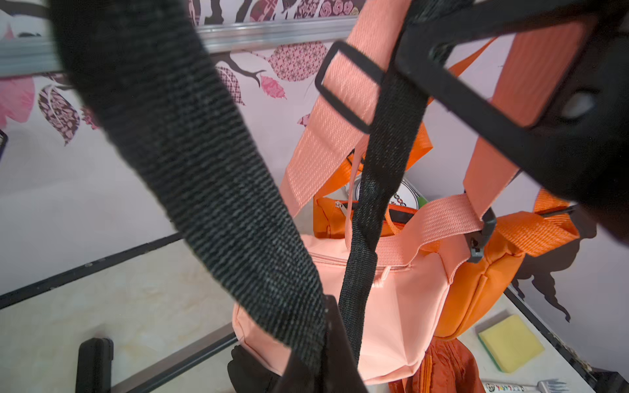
Is it the point at x=372, y=73 or the point at x=133, y=254 that's farther from the camera? -> The point at x=133, y=254
Find how much deeper the point at x=243, y=17 is than the point at x=400, y=33 in this image. -> 0.261 m
Say the depth of the point at x=294, y=159. -> 0.186 m
How far into the scene is the point at x=511, y=27, counting from the camera? -> 0.077 m
Measure how far the point at x=226, y=379 and the point at x=400, y=33 are from each other. -> 0.546 m
How far back from the lens is the point at x=226, y=379? -> 0.409 m
What distance is there between the point at x=294, y=159 and the point at x=243, y=17? -> 0.318 m
